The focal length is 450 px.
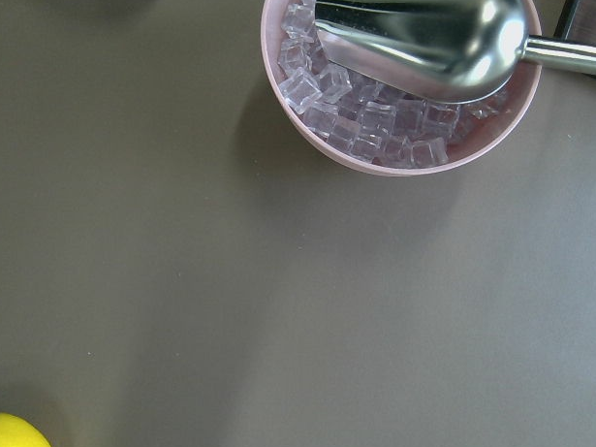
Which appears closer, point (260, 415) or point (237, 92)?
point (260, 415)

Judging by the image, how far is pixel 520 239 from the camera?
0.391 metres

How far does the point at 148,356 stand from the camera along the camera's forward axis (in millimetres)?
363

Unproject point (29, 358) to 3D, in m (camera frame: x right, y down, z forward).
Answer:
(-0.215, 0.108, 0.359)

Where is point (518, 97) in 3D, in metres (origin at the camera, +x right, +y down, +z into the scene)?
(0.158, -0.090, 0.320)

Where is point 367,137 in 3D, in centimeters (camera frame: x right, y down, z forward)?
(5.4, -6.7, 34.5)

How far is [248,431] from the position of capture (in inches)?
14.11

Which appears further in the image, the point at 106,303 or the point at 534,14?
the point at 106,303

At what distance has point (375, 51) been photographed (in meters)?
0.322

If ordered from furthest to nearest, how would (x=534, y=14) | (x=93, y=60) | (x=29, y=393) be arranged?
(x=93, y=60) > (x=29, y=393) > (x=534, y=14)

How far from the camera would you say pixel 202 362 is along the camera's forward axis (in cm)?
36.4

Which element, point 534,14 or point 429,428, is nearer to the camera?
point 534,14

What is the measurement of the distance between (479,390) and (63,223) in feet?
1.220

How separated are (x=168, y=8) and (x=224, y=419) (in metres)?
0.361

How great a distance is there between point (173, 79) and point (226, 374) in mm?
258

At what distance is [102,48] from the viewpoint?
398 millimetres

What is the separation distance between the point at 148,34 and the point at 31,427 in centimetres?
33.5

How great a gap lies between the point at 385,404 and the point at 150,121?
0.310 metres

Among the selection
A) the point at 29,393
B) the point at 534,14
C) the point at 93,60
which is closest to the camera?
the point at 534,14

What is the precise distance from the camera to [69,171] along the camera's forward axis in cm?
38.1

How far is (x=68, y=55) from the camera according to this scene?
0.395 metres

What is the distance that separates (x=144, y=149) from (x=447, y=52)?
0.254 metres

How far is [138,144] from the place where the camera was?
0.387 m
